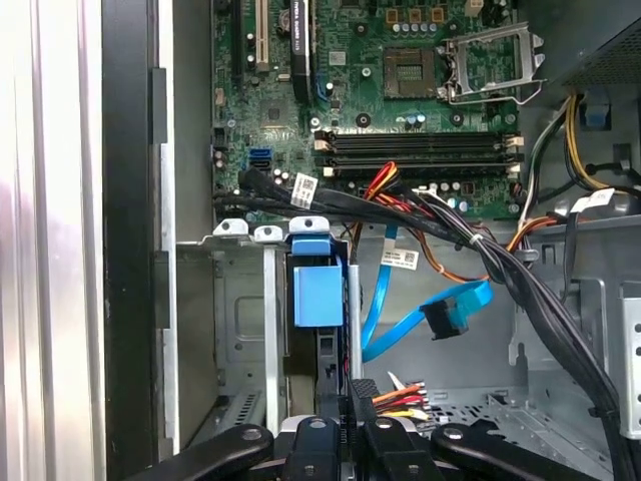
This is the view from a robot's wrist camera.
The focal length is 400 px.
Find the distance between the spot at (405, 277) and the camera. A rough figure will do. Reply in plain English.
Maybe 331 millimetres.
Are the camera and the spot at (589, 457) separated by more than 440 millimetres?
no
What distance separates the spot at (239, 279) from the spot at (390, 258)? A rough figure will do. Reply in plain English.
I'd say 127 millimetres.
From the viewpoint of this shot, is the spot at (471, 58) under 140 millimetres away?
no
